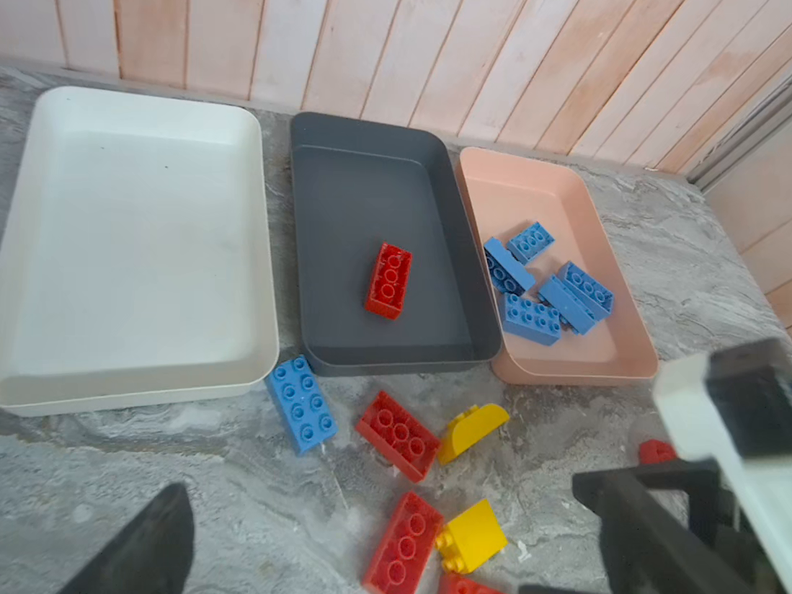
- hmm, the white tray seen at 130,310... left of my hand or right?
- Left.
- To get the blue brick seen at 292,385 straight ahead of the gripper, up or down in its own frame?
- Down.
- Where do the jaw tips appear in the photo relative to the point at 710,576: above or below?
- Above.
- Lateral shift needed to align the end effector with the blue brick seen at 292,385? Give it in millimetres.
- 77 mm to the left.
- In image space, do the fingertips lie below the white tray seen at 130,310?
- Yes.
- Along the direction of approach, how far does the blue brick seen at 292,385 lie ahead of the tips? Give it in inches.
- 8.9 in.
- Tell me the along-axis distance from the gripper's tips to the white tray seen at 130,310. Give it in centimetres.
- 25.7 cm.
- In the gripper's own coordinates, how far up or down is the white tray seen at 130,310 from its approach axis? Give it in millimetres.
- 137 mm down.
